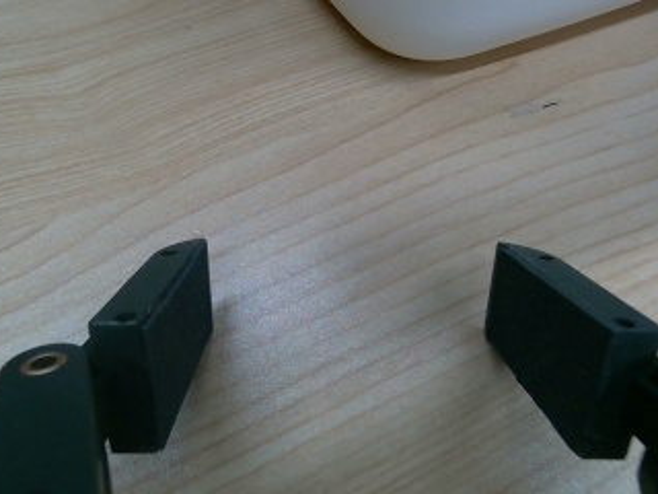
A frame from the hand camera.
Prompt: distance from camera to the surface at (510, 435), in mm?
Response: 99 mm

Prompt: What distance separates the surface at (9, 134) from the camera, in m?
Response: 0.131 m

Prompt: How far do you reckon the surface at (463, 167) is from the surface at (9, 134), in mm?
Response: 138 mm

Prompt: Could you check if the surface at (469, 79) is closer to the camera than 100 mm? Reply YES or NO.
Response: NO

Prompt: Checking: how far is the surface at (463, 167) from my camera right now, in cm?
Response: 13.4 cm

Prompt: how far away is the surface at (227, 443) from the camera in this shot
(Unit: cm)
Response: 9.5 cm

